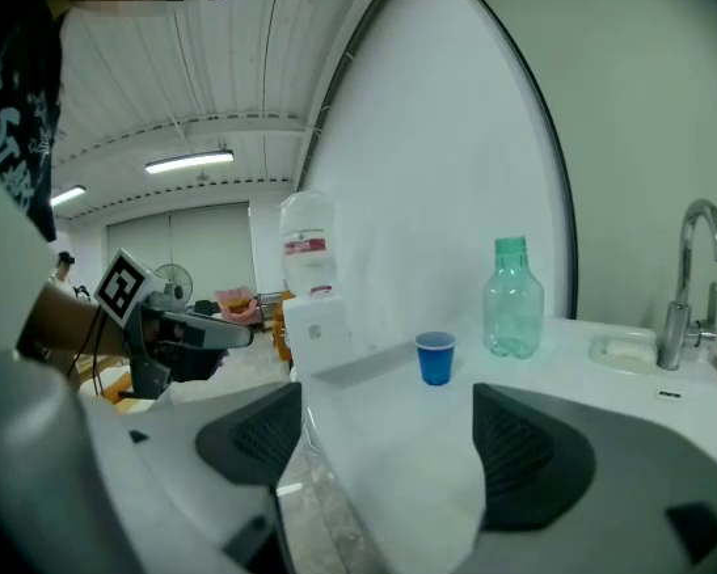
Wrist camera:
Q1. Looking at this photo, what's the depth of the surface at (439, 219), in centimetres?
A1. 64.2 cm.

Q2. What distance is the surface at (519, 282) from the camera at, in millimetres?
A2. 301 mm.

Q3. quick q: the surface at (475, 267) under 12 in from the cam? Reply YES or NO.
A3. NO.

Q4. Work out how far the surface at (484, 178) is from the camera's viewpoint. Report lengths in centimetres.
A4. 44.9 cm.

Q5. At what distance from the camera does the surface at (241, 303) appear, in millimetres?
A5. 3379 mm.

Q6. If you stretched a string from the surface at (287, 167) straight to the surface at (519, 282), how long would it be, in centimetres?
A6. 404.3 cm.

